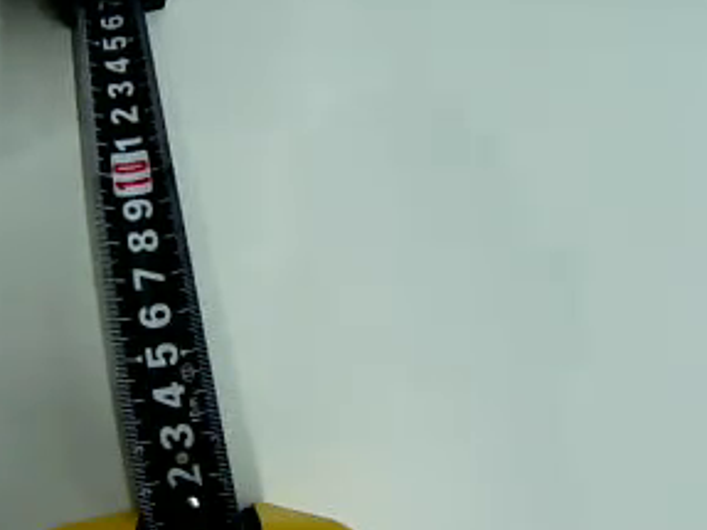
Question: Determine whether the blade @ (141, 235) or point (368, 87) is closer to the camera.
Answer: The blade @ (141, 235).

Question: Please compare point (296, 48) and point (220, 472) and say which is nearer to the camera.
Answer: Point (220, 472).

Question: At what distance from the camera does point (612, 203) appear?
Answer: About 18 cm.

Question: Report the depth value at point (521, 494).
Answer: About 14 cm.

